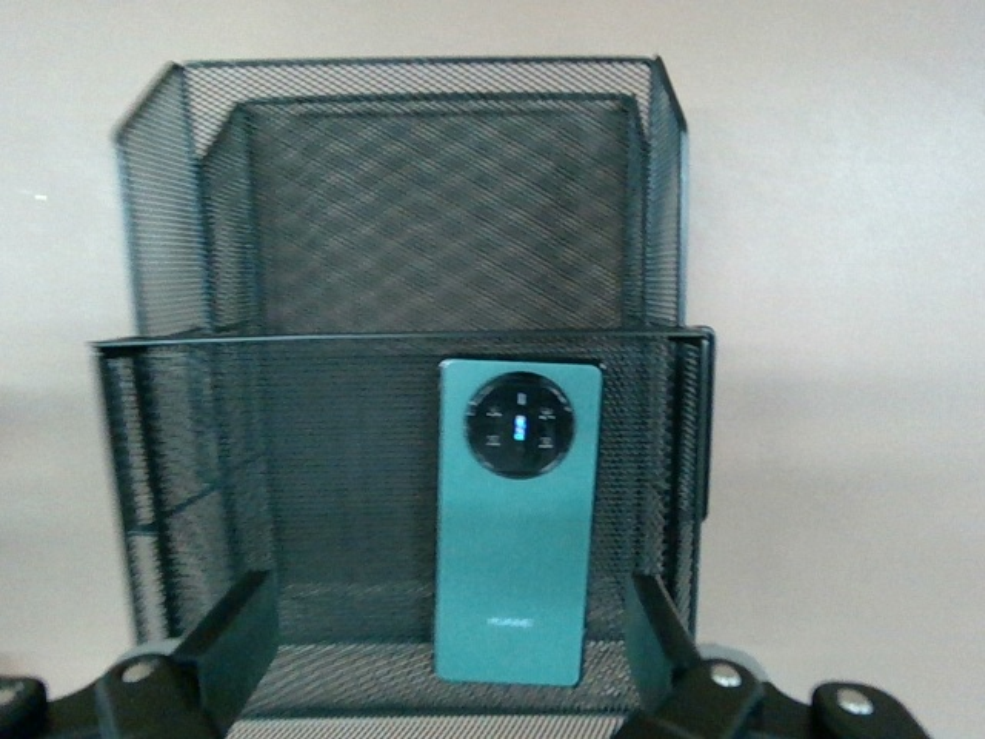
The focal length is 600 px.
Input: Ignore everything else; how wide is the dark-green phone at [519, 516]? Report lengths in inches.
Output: 2.7in
